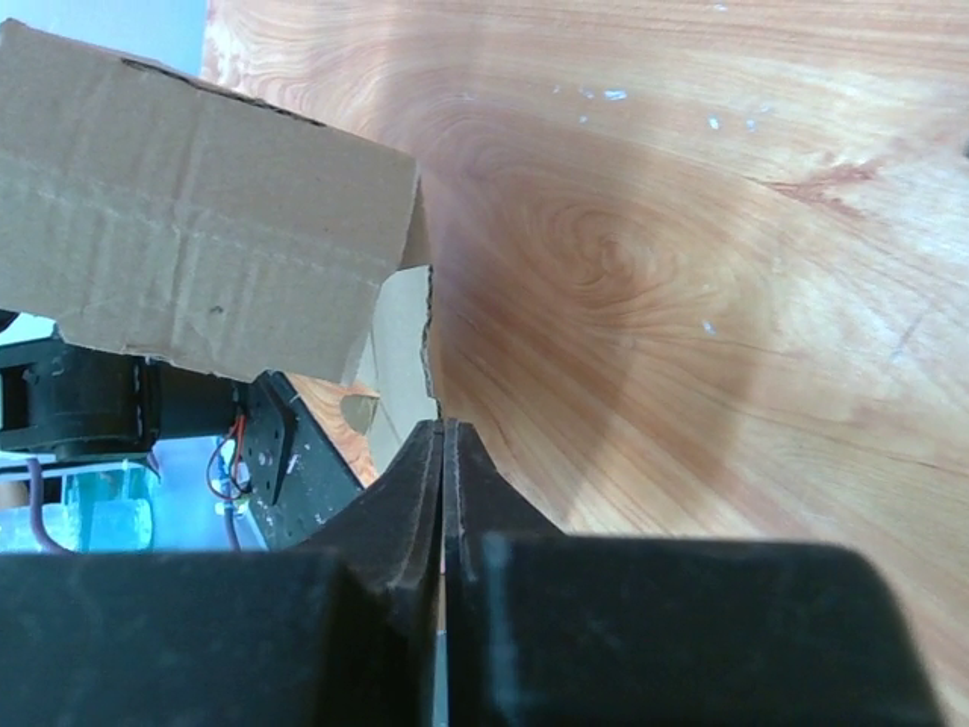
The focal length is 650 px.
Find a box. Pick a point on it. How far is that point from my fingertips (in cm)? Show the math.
Where the fingertips would meet: at (416, 438), depth: about 14.9 cm
Box: at (171, 212), depth: about 12.7 cm
Ahead = object depth - fingertip depth = 12.7 - 14.9 = -2.2 cm
Right of the fingertips: about -4.7 cm
Down from the fingertips: about -4.7 cm
Total distance = sqrt(ahead^2 + right^2 + down^2) = sqrt((-2.2)^2 + (-4.7)^2 + (-4.7)^2) = 7.0 cm
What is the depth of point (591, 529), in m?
0.211
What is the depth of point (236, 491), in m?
0.502
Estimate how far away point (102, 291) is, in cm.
13.3
